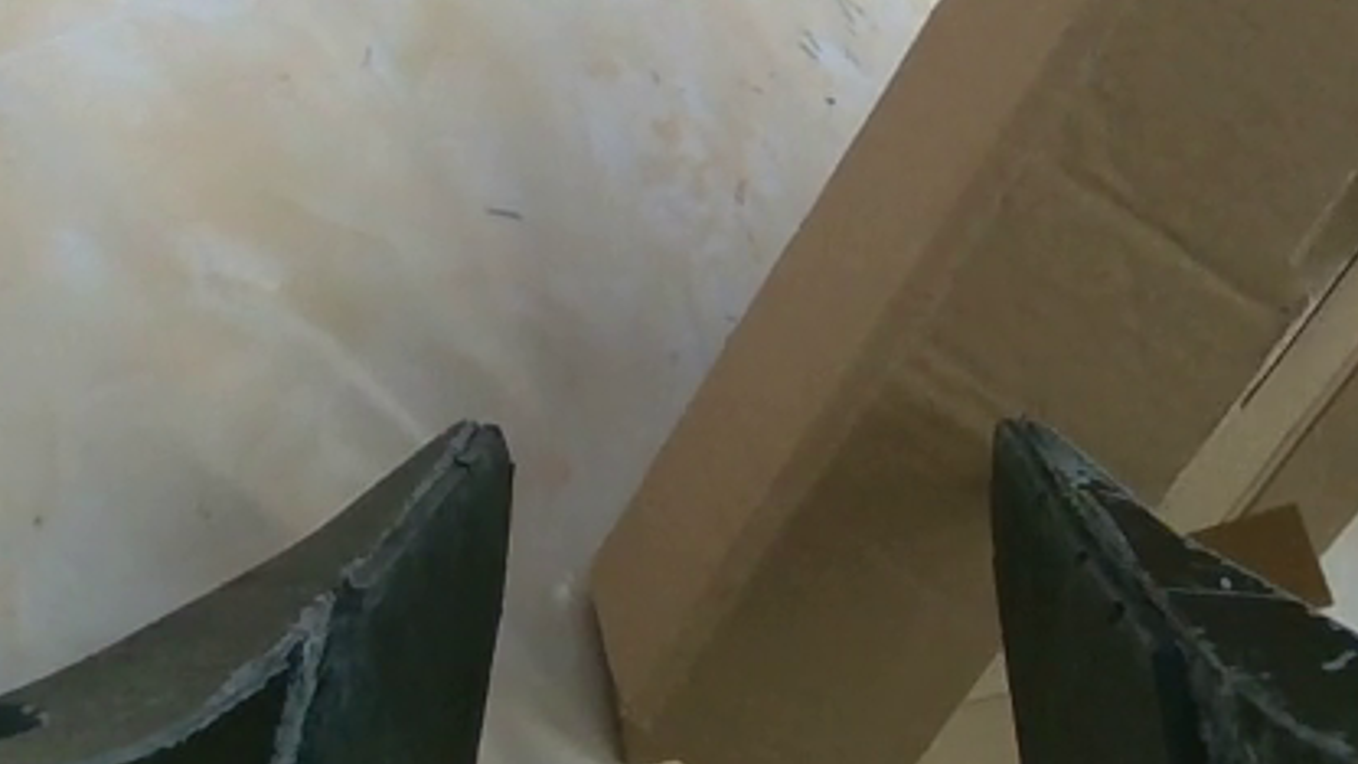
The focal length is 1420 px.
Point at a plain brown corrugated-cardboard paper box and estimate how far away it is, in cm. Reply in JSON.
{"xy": [1072, 246], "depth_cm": 15.3}
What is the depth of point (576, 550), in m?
0.205
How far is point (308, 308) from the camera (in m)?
0.187
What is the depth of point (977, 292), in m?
0.155
